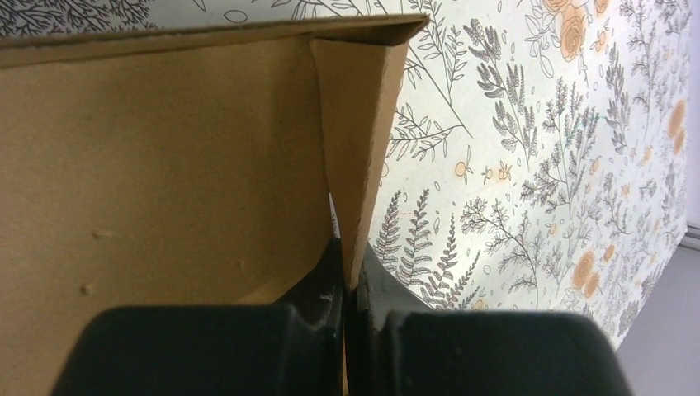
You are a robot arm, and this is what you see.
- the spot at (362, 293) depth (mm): 87
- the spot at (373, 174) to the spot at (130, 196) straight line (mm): 75
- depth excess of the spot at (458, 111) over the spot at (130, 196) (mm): 78
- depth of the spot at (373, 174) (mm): 113
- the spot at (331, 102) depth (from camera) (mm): 126
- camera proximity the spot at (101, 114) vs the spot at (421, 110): spot at (101, 114)
